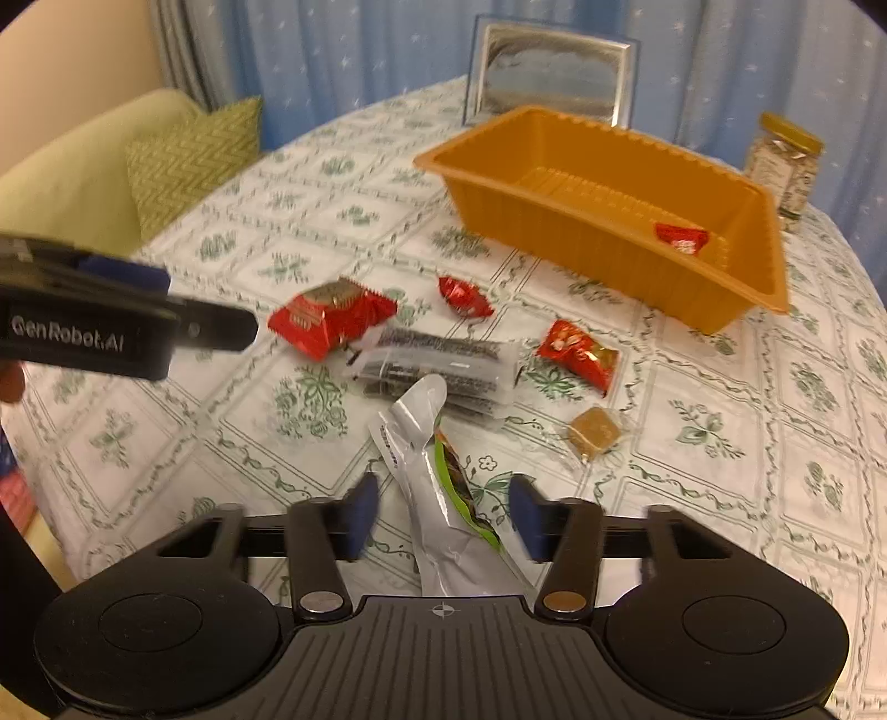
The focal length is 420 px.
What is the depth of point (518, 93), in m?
0.432
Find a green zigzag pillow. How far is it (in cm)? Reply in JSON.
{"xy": [173, 168], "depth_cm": 72.4}
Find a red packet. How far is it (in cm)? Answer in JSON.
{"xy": [334, 313], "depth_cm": 21.7}
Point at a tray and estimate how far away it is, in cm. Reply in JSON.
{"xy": [571, 191], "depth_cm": 36.3}
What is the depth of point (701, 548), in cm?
6.9
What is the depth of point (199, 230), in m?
0.341
